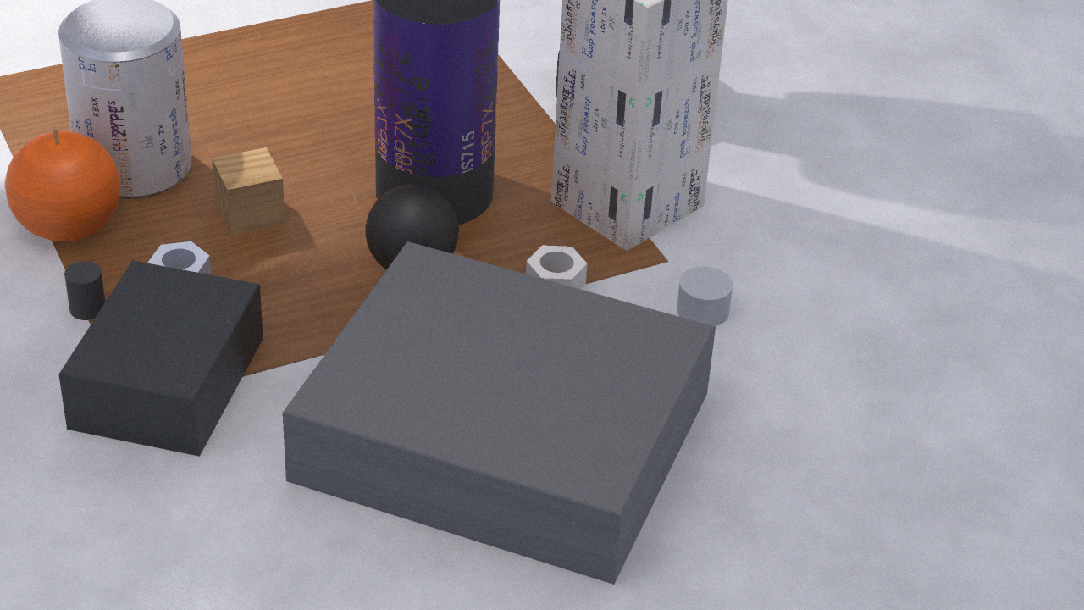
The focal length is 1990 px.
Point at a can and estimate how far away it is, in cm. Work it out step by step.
Location: (129, 90)
Endpoints: (67, 103), (185, 93)
Apparent size = √((185 - 67)² + (103 - 93)²) = 118 px
Physical size ≈ 7.2 cm
Distance = focal length × physical size / apparent size = 1990 × 7.2 / 118 = 121.4 cm
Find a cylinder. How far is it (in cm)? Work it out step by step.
Location: (705, 296)
Endpoints: (678, 292), (730, 298)
Apparent size = √((730 - 678)² + (298 - 292)²) = 52 px
Physical size ≈ 3.1 cm
Distance = focal length × physical size / apparent size = 1990 × 3.1 / 52 = 118.6 cm
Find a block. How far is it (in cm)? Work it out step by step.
Location: (248, 191)
Endpoints: (241, 153), (256, 229)
Apparent size = √((256 - 241)² + (229 - 153)²) = 77 px
Physical size ≈ 4.9 cm
Distance = focal length × physical size / apparent size = 1990 × 4.9 / 77 = 126.6 cm
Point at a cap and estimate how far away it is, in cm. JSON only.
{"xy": [85, 290], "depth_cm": 116.4}
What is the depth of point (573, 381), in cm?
107.6
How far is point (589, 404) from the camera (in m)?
1.063
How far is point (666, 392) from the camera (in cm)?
107.3
